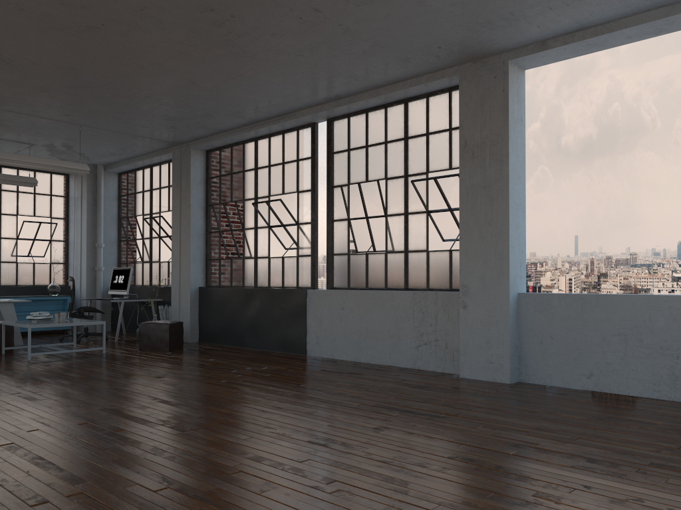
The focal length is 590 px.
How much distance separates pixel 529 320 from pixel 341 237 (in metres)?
2.82

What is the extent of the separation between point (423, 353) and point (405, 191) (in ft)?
6.27

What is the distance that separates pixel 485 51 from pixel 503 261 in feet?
6.80

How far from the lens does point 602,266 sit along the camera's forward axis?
30.7 meters

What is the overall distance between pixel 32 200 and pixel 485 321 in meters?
9.47

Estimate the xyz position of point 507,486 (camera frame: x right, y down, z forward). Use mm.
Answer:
(815, 1054, 2885)

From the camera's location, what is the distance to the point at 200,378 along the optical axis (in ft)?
19.9

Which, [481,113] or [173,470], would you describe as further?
[481,113]

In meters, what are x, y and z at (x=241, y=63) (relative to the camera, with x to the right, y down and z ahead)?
(-1.02, -2.16, 6.11)

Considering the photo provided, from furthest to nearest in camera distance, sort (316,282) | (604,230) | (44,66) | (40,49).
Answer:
1. (604,230)
2. (316,282)
3. (44,66)
4. (40,49)

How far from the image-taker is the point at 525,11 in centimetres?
493

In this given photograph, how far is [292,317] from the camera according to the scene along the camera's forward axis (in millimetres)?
8097

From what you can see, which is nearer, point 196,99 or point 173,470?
point 173,470

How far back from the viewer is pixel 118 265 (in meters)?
11.8

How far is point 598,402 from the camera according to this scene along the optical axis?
4853mm

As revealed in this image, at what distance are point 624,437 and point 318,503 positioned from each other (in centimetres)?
221

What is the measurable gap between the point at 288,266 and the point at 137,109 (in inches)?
114

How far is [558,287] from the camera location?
33201 millimetres

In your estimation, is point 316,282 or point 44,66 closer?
point 44,66

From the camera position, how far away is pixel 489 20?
5108 millimetres

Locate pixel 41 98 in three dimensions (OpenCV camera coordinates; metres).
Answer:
(-3.70, -2.14, 7.30)

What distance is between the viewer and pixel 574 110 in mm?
32311

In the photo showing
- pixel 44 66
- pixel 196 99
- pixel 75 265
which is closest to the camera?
pixel 44 66
